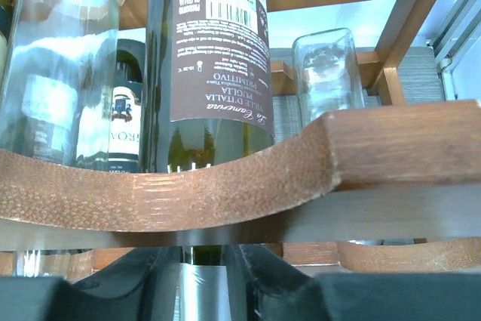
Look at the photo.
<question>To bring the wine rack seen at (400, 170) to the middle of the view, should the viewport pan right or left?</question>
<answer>Right.</answer>
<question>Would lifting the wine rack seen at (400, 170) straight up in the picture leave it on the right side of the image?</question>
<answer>Yes.</answer>
